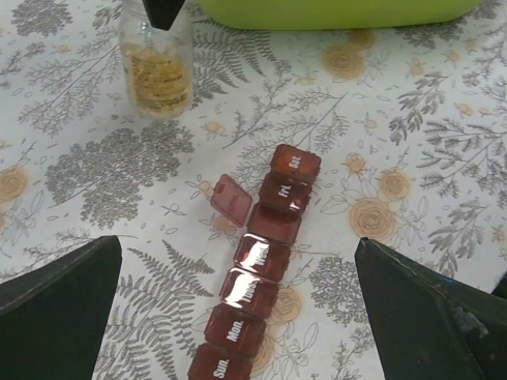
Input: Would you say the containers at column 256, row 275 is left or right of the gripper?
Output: right
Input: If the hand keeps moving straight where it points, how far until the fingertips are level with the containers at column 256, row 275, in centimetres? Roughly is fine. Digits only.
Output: 7
